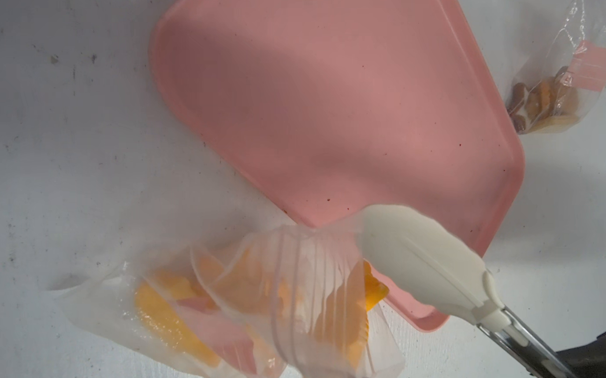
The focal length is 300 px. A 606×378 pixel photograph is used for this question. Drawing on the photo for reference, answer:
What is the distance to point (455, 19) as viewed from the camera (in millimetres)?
264

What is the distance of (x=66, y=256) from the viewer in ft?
0.553

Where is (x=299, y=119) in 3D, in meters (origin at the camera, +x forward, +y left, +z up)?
(0.214, 0.000, 0.045)

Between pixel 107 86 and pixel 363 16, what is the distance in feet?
0.571

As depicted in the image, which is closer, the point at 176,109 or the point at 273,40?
the point at 176,109

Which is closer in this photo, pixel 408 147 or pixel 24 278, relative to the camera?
pixel 24 278

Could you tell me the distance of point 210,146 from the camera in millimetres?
193

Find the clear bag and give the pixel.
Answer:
(240, 303)

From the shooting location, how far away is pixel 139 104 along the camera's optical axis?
0.179m

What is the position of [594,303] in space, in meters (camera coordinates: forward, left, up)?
(0.457, -0.520, -0.190)

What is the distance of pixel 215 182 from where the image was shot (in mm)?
196

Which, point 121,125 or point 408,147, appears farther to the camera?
point 408,147

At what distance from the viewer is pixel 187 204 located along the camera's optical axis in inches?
7.49

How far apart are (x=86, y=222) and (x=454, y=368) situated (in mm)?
363

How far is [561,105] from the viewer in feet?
0.957

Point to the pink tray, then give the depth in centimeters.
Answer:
(328,97), 22.2 centimeters

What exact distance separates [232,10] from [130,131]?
9.0 cm

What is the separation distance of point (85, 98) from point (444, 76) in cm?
26.5

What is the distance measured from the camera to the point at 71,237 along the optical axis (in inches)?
6.66

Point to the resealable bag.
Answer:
[304,284]
